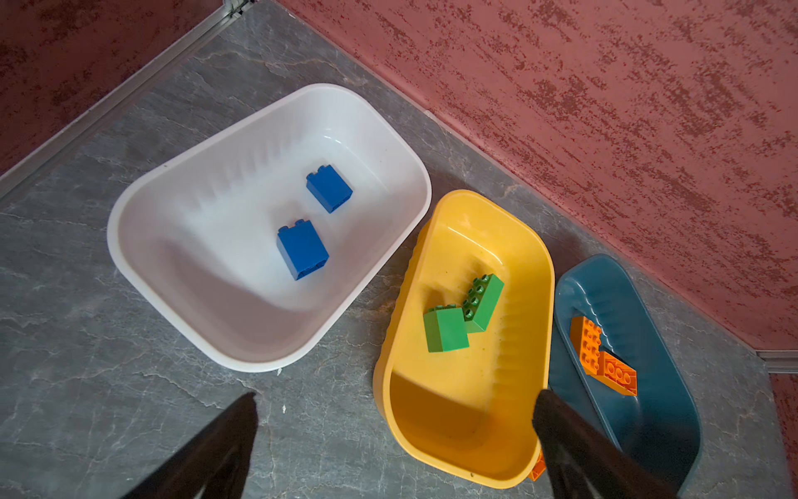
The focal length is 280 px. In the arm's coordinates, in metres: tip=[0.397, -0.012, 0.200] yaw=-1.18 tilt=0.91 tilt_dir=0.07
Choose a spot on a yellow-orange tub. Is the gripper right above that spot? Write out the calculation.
Yellow-orange tub: pixel (431, 411)
Going straight down, the gripper lands at: (314, 384)
Offset right in the image ≈ 0.118 m
Offset up in the image ≈ -0.026 m
Image right, in the arm's axes = (cos(yaw), sin(yaw)) = (cos(-1.18), sin(-1.18)) = (0.381, -0.925)
Image up, in the arm's axes = (-sin(yaw), cos(yaw)) = (0.925, 0.381)
Move = offset right * image right + offset up * image up = 0.118 * (0.381, -0.925) + (-0.026) * (0.925, 0.381) = (0.021, -0.119) m
Target = tip + move = (0.397, -0.012) + (0.021, -0.119) = (0.418, -0.131) m
Distance to move = sqrt(0.021^2 + (-0.119)^2) = 0.121 m
Lined up (within 0.02 m)? 0.121 >= 0.02, so no
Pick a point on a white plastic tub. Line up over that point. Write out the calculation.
White plastic tub: pixel (194, 259)
Going straight down, the gripper lands at: (314, 384)
Offset right in the image ≈ -0.112 m
Offset up in the image ≈ 0.097 m
Image right, in the arm's axes = (cos(yaw), sin(yaw)) = (cos(-1.18), sin(-1.18)) = (0.381, -0.925)
Image up, in the arm's axes = (-sin(yaw), cos(yaw)) = (0.925, 0.381)
Move = offset right * image right + offset up * image up = -0.112 * (0.381, -0.925) + 0.097 * (0.925, 0.381) = (0.047, 0.141) m
Target = tip + move = (0.397, -0.012) + (0.047, 0.141) = (0.444, 0.129) m
Distance to move = sqrt(0.047^2 + 0.141^2) = 0.149 m
Already lined up (within 0.02 m)? 0.149 >= 0.02, so no
